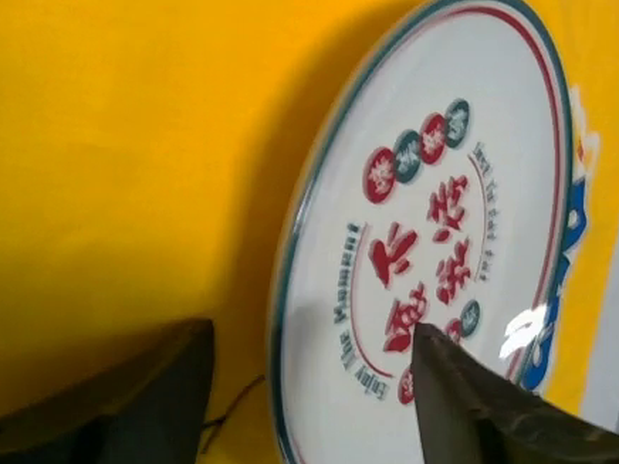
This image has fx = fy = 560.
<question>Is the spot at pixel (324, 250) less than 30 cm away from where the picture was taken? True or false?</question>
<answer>true</answer>
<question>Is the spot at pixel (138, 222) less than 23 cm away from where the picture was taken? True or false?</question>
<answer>true</answer>
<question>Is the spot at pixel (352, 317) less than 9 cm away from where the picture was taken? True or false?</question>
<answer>false</answer>
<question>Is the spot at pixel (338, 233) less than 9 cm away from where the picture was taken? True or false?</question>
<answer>false</answer>
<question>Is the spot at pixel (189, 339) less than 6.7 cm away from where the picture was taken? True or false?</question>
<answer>false</answer>
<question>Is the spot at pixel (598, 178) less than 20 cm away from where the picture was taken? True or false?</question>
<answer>false</answer>
